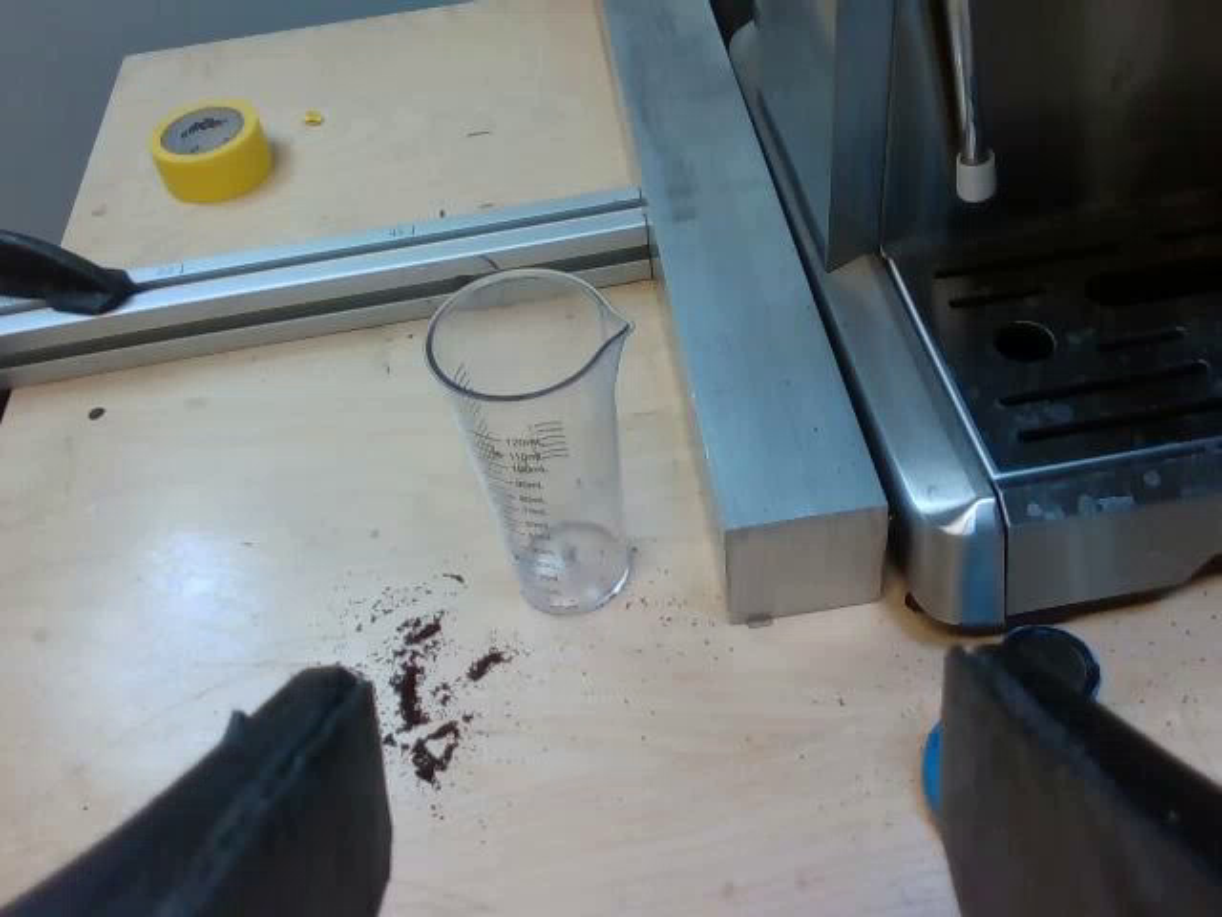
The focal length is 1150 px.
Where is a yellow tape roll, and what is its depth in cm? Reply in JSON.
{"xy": [210, 151], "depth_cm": 57.4}
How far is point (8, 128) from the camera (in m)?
0.792
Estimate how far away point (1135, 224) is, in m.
0.415
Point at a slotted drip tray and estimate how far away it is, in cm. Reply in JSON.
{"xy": [1075, 333], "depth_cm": 38.2}
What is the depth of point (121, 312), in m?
0.487
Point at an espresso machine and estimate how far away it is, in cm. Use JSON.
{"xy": [995, 167], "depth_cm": 39.8}
